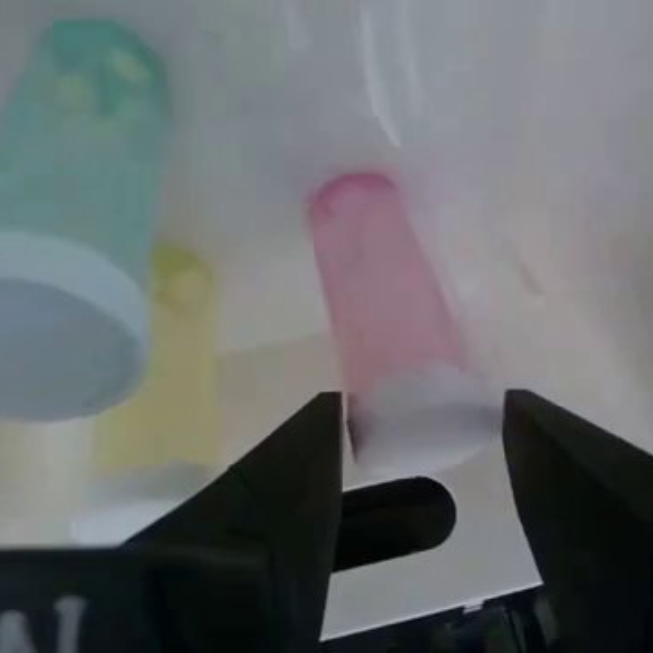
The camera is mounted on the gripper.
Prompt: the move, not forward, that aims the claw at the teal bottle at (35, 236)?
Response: 4.7 centimetres to the left and 4.2 centimetres up.

